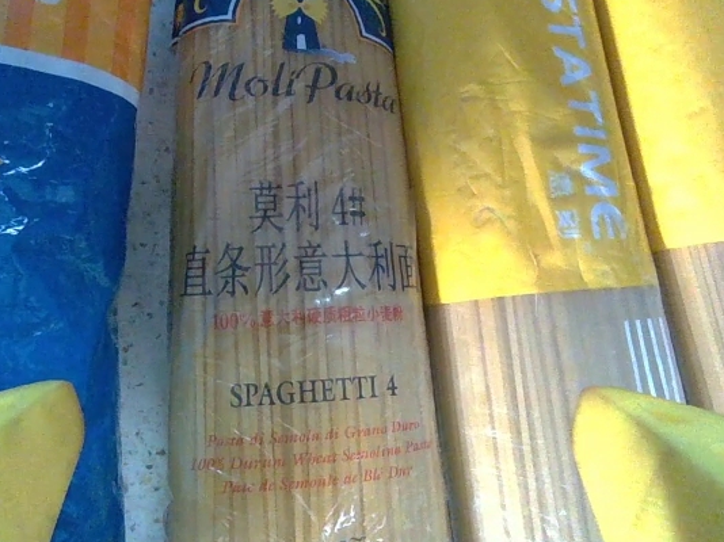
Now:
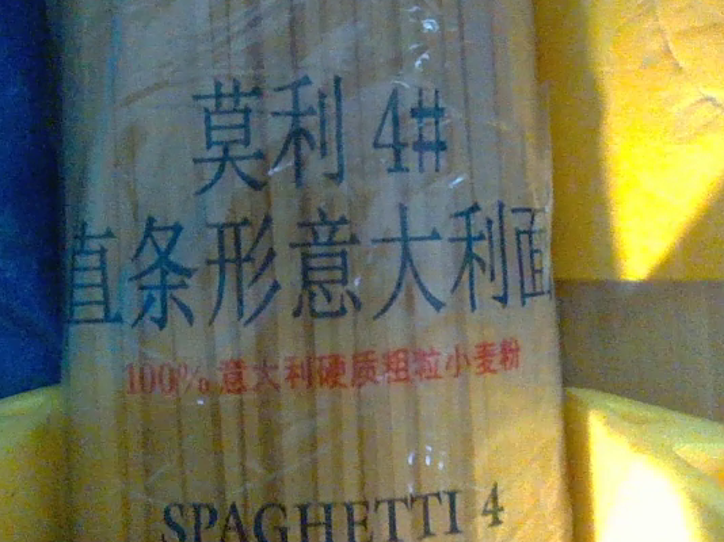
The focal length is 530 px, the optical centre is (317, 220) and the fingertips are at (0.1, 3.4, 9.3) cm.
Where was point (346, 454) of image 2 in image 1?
[320, 356]
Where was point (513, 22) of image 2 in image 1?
[395, 161]
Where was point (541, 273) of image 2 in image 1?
[411, 277]
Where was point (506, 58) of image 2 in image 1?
[392, 177]
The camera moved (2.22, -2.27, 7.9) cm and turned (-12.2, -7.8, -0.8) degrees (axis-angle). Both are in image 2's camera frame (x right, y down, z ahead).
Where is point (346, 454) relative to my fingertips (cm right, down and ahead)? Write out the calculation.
Same point in image 1: (320, 356)
Lens distortion: small
Without the rotation = (320, 356) rotated by (12.2, 7.8, 0.8) degrees = (391, 241)
Parallax in y = 241 - 454 = -213 px
Pixels from centre = 241 - 220 = 21 px
Depth = (focal length * move down - pixels from centre * move ahead) / parallax = (530 * (-2.27) - 21 * 7.9) / (-213) = (-1203.1 - 165.9) / (-213) = -1369 / (-213) = 6.4 cm
Right of the camera = (x - centre x) * depth / focal length = (346 - 317) * 6.4 / 530 = 0.4 cm
Down from the camera = (y - centre y) * depth / focal length = (454 - 220) * 6.4 / 530 = 2.8 cm
Offset = (right, down, depth) - fingertips = (0.4, 2.8, 6.4) - (0.1, 3.4, 9.3) = (0.3, -0.6, -2.9) cm
Between the fingers? maybe
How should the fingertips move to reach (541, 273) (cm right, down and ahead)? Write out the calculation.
Same point in image 1: (411, 277)
Lens distortion: small
Without the rotation = (411, 277) rotated by (12.2, 7.8, 0.8) degrees = (488, 165)
Parallax in y = 165 - 273 = -108 px
Pixels from centre = 165 - 220 = -55 px
Depth = (focal length * move down - pixels from centre * move ahead) / parallax = (530 * (-2.27) - (-55) * 7.9) / (-108) = (-1203.1 - (-434.5)) / (-108) = -768.6 / (-108) = 7.1 cm
Right of the camera = (x - centre x) * depth / focal length = (541 - 317) * 7.1 / 530 = 3.0 cm
Down from the camera = (y - centre y) * depth / focal length = (273 - 220) * 7.1 / 530 = 0.7 cm
Offset = (right, down, depth) - fingertips = (3.0, 0.7, 7.1) - (0.1, 3.4, 9.3) = (2.9, -2.7, -2.2) cm
Between the fingers? no
